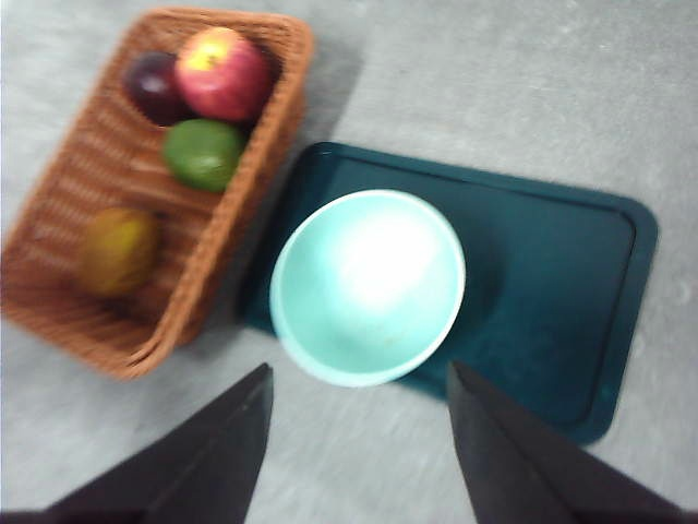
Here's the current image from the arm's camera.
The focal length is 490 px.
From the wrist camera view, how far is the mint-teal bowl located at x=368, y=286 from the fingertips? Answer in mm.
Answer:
229 mm
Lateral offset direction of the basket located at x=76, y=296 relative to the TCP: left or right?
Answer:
left
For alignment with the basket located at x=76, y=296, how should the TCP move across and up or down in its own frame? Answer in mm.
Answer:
238 mm left and 107 mm down
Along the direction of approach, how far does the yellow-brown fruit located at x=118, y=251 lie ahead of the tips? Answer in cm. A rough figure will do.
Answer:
24 cm
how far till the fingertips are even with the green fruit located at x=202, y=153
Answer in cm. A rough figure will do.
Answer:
27 cm
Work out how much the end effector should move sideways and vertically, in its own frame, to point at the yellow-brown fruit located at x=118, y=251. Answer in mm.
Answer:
178 mm left and 54 mm down
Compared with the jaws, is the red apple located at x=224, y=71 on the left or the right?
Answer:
left
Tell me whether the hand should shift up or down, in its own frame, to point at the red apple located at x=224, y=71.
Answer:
up
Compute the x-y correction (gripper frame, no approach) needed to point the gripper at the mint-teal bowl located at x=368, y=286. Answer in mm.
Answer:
7 mm right and 72 mm down
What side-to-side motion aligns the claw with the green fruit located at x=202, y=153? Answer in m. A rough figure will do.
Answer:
0.12 m left
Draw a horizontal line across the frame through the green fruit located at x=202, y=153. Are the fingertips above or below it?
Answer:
below
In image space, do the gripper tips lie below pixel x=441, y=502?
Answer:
no
